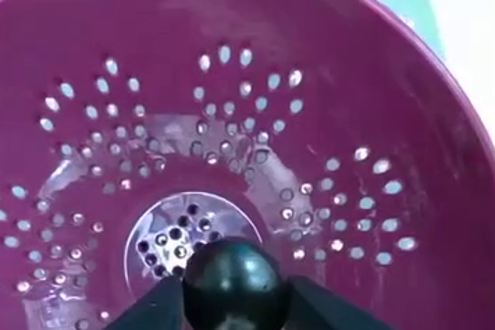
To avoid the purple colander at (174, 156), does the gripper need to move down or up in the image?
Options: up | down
down
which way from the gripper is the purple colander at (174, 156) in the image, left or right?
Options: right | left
left
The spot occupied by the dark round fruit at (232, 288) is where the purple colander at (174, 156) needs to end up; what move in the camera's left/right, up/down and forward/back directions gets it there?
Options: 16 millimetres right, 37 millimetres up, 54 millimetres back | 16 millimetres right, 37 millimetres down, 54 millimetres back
16 millimetres right, 37 millimetres down, 54 millimetres back
